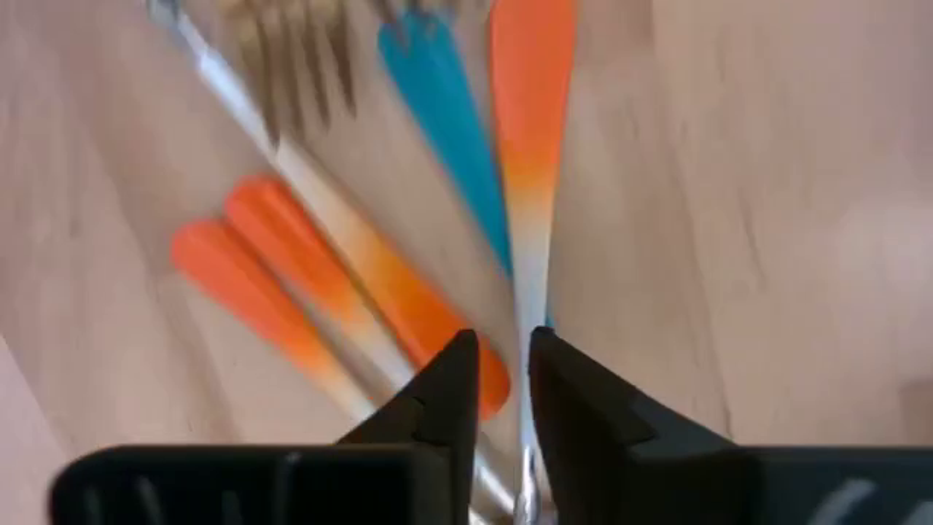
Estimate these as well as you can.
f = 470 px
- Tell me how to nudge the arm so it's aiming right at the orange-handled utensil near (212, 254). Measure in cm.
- left: 7.4 cm; up: 1.6 cm
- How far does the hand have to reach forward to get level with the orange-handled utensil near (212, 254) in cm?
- roughly 1.7 cm
